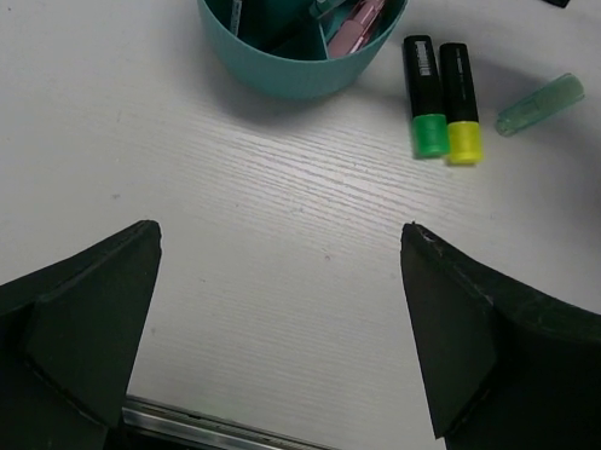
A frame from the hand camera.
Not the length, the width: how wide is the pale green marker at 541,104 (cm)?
2.5 cm
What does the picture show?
Two dark gripper fingers are over a pale tabletop with a teal container holding pen-like items, two black markers with green and yellow ends, and a translucent green cap-like object.
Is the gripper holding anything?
No, the gripper is open and empty.
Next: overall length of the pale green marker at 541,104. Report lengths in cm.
8.6 cm
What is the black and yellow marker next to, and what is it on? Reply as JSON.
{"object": "black and yellow marker", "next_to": "black and green marker", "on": "pale tabletop"}
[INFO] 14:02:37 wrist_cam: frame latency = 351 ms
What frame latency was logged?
351 ms
